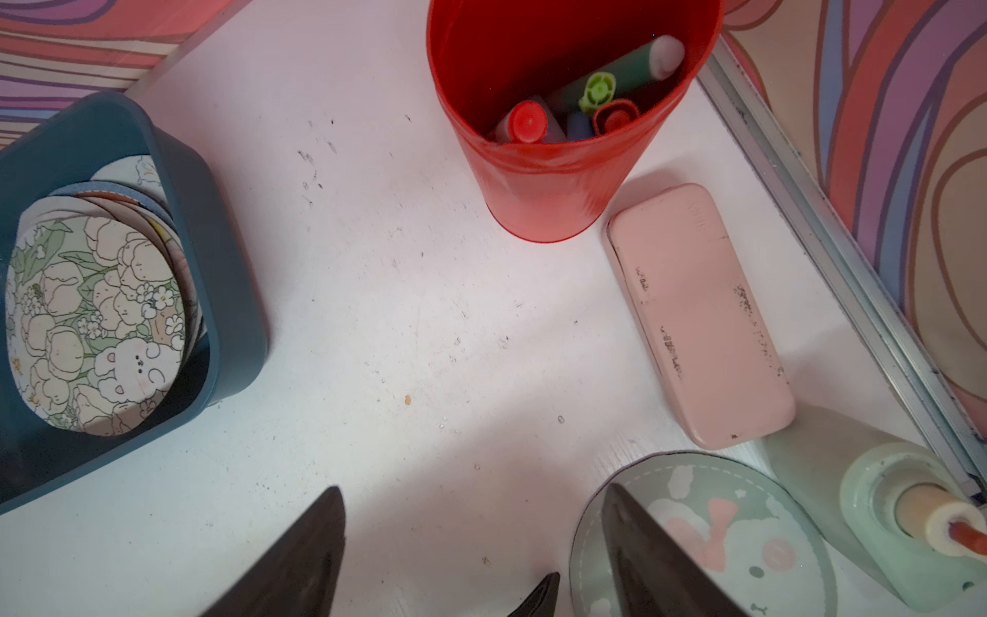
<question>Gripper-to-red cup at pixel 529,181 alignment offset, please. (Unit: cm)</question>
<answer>2.2 centimeters to the right; 6.6 centimeters up.</answer>
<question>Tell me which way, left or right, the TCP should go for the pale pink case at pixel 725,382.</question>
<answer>Right.</answer>
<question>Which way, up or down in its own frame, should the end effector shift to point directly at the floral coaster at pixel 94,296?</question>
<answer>Down.</answer>
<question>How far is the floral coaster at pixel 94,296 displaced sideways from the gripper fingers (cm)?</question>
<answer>33.7 centimeters to the left.</answer>
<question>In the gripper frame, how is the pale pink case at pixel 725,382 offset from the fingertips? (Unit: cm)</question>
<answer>16.4 centimeters to the right; 5.7 centimeters down; 12.5 centimeters forward.</answer>
